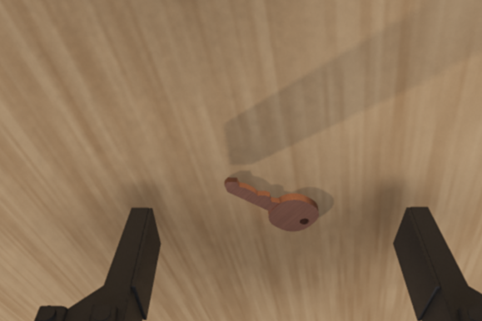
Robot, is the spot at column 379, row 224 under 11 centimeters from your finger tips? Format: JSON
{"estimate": true}
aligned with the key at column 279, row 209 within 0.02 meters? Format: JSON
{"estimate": true}
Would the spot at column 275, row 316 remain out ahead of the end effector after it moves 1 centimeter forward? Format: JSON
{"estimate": true}
